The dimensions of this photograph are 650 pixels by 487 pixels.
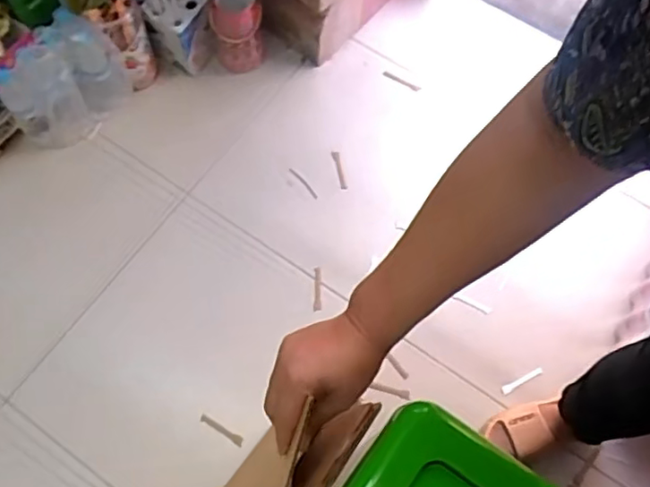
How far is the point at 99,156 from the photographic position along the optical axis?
1.44m

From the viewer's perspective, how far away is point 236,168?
145.8 centimetres

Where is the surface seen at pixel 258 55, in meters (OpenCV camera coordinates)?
(-0.165, -0.451, 1.498)

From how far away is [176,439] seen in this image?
120.2 centimetres

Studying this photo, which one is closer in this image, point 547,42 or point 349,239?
point 349,239

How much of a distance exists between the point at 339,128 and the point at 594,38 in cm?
120.5

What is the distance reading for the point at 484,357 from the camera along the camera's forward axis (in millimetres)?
1335

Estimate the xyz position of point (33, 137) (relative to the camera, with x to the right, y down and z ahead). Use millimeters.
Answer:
(-684, -244, 1408)

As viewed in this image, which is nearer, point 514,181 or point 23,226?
point 514,181

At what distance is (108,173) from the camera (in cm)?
144.6

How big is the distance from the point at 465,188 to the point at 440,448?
0.20m

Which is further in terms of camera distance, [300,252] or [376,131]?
[376,131]

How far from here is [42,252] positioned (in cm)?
141.5

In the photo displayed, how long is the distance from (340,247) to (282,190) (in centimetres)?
20.2

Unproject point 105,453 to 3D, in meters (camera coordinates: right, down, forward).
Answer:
(-0.445, 0.425, 1.172)

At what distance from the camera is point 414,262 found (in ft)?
1.59

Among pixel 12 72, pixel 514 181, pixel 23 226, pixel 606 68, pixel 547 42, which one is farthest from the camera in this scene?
pixel 547 42

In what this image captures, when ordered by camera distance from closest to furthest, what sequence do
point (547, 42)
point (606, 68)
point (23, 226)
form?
point (606, 68) < point (23, 226) < point (547, 42)

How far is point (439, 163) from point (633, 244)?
0.47m

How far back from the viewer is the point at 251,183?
4.748ft

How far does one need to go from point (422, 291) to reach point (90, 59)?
44.83 inches

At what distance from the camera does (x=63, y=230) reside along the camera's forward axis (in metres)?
1.43

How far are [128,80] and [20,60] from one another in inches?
9.71
